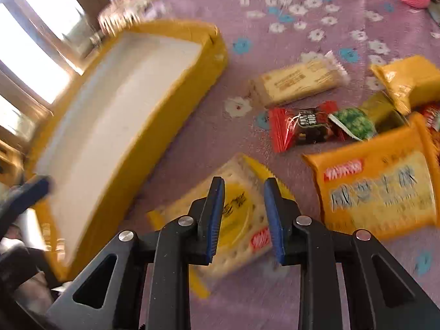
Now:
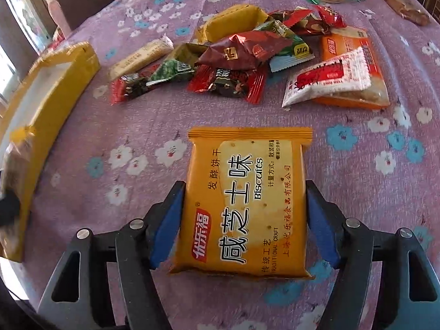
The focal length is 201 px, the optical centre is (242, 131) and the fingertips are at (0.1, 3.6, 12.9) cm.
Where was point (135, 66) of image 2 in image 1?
[300, 94]
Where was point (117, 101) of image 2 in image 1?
[283, 148]
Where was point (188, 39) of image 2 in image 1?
[361, 73]
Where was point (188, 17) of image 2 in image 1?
[350, 33]
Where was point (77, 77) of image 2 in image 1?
[204, 77]
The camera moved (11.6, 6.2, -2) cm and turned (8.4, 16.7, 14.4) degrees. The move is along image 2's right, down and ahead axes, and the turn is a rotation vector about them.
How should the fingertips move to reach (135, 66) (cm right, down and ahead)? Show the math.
Match in image 1: (300, 94)
Lens distortion: too large to triangulate
Depth ≈ 19.5 cm
Right of the camera ≈ -12.1 cm
Down from the camera ≈ -7.3 cm
From the fingertips = (right, down, depth) - fingertips = (-12.1, -7.3, 19.5) - (0.1, 3.6, 12.9) = (-12.2, -10.9, 6.6) cm
Would the fingertips close on that exact spot? no
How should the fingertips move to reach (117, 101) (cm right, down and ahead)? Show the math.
Match in image 1: (283, 148)
Lens distortion: too large to triangulate
Depth ≈ 16.8 cm
Right of the camera ≈ -12.4 cm
Down from the camera ≈ -3.0 cm
From the fingertips = (right, down, depth) - fingertips = (-12.4, -3.0, 16.8) - (0.1, 3.6, 12.9) = (-12.5, -6.6, 3.9) cm
Would the fingertips close on that exact spot? no
